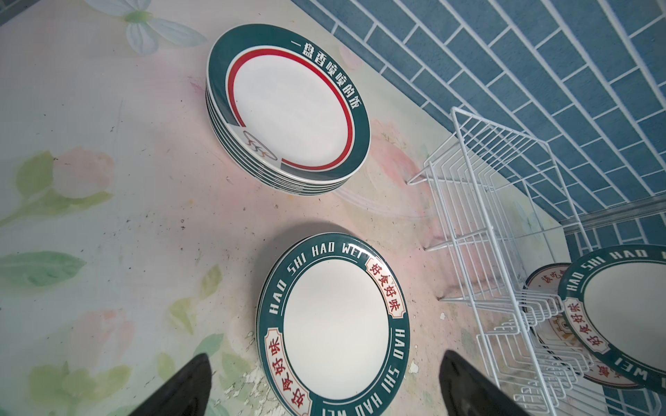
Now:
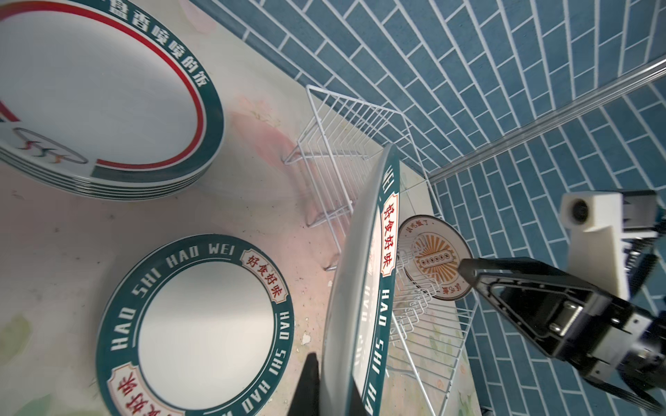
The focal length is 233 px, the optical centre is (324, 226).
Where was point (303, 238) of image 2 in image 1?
[418, 260]
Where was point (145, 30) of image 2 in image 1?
[321, 65]
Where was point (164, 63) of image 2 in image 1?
[330, 90]
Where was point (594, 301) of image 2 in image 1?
out of view
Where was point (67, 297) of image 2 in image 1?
[243, 260]
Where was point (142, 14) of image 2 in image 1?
[322, 53]
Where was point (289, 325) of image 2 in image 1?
[404, 344]
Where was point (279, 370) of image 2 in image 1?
[391, 389]
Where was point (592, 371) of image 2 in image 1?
out of view
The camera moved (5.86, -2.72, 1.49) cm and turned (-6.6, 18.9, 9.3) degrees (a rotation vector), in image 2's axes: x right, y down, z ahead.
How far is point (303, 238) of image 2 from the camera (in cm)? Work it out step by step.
Same point in image 1: (418, 260)
Lens distortion: small
Without the rotation = (418, 260) rotated by (6.6, -18.9, -9.3) degrees = (338, 223)
Shift in x = 338 - 303 = 35 px
Pixels from centre = 338 - 324 = 14 px
Depth = (focal length * move right - pixels from centre * move ahead) / shift = (233 * 5.86 - 14 * 1.49) / 35 = (1365.38 - 20.86) / 35 = 1344.52 / 35 = 38.4 cm
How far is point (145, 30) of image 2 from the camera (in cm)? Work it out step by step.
Same point in image 1: (321, 65)
Lens distortion: small, but non-square pixels can throw off triangulation
Depth by eye ~ 25.1 cm
